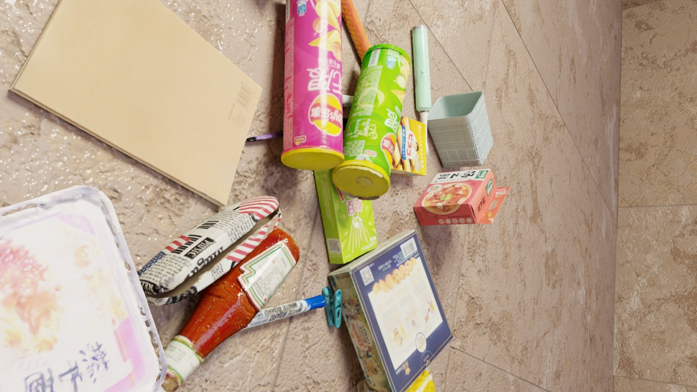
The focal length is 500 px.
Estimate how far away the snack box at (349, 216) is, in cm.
67.0
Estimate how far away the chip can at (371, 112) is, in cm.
65.5
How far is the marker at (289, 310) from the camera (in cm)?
57.0
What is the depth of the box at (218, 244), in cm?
47.7
